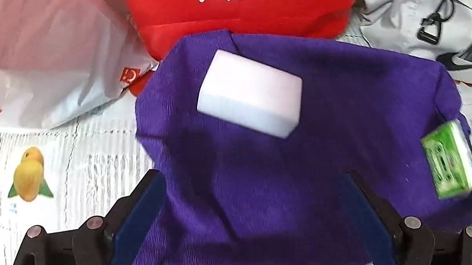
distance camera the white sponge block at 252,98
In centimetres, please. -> The depth is 19.1 centimetres.
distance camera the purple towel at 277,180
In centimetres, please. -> The depth is 19.8 centimetres.
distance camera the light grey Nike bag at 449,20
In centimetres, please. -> The depth is 19.4 centimetres.
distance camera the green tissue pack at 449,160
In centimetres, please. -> The depth is 18.0 centimetres.
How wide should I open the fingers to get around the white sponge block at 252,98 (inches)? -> Best guess: 2.2 inches.
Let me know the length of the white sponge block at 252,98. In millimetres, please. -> 82 millimetres, roughly.
